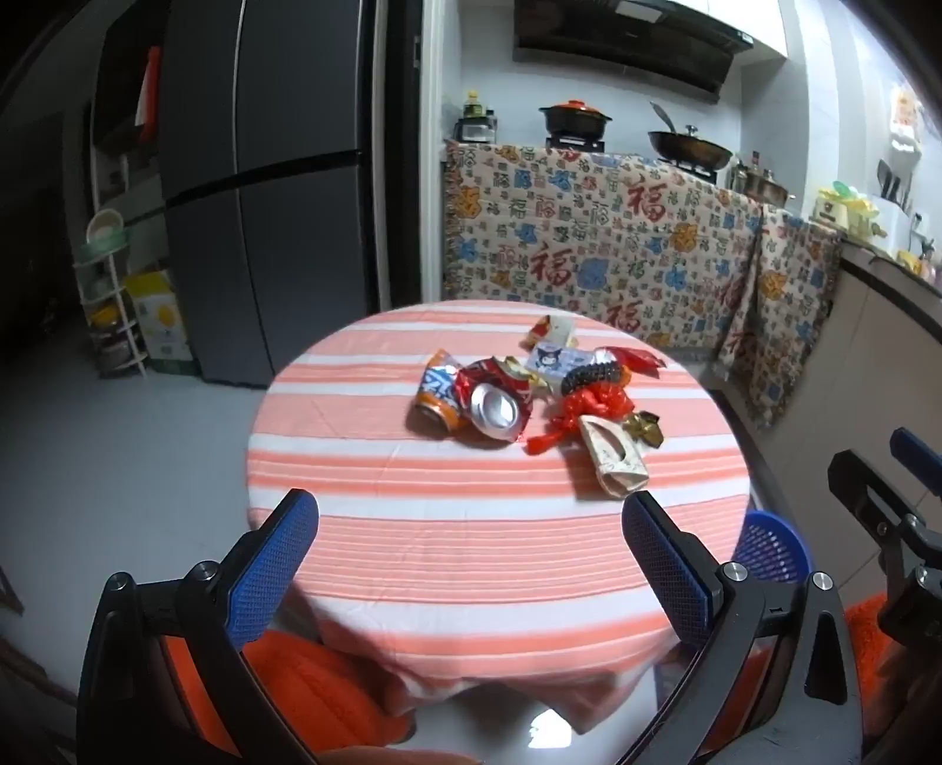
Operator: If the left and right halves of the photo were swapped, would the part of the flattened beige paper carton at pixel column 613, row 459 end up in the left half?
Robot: yes
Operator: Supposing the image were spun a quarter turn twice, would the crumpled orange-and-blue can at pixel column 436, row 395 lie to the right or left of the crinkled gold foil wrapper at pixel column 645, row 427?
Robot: right
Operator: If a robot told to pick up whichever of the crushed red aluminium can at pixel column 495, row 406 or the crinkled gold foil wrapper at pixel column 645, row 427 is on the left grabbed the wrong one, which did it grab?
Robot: the crinkled gold foil wrapper
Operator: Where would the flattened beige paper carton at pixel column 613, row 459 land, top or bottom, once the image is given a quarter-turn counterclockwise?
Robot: top
